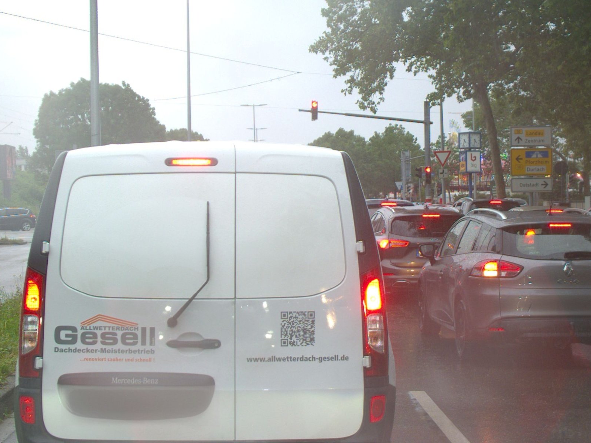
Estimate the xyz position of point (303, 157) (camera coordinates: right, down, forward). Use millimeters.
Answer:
(35, -285, 5621)

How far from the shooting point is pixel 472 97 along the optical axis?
54.6 metres

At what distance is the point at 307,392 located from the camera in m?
5.46

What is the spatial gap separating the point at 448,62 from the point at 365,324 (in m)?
50.0

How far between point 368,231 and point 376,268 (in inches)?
6.7

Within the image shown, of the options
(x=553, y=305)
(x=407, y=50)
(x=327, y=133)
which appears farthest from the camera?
(x=407, y=50)

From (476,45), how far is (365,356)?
30394 mm

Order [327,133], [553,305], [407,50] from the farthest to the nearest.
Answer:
1. [407,50]
2. [553,305]
3. [327,133]

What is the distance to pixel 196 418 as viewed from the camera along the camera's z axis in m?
5.46

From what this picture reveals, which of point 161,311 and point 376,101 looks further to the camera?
point 376,101

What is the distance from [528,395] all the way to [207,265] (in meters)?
6.80

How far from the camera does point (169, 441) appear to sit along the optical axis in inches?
215

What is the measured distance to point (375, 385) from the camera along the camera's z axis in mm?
5539

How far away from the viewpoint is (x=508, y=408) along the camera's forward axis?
1138cm

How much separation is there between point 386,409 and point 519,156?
38679mm

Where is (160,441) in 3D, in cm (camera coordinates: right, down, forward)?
(-58, 94, 546)

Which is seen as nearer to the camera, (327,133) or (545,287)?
(327,133)

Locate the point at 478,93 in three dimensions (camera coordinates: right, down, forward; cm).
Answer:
(687, -478, 4749)

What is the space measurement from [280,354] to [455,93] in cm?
4836

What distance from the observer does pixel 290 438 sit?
18.0 ft

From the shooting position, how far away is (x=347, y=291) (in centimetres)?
552

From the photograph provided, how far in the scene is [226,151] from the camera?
18.1 feet

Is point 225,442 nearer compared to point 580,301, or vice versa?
point 225,442
